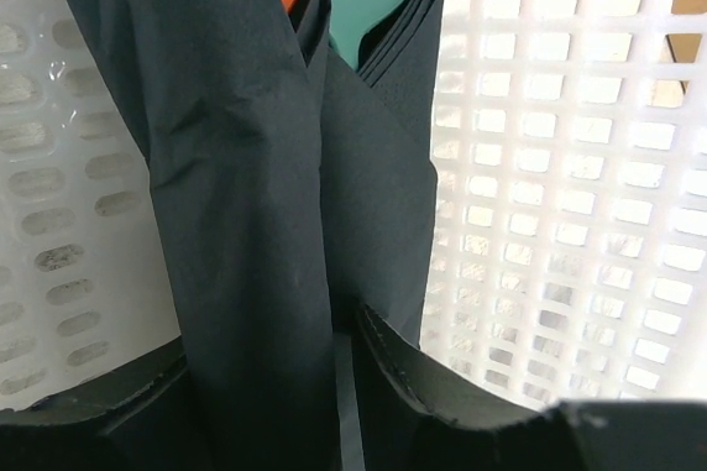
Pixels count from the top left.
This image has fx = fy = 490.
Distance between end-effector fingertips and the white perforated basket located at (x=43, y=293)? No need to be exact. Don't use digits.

Seven centimetres

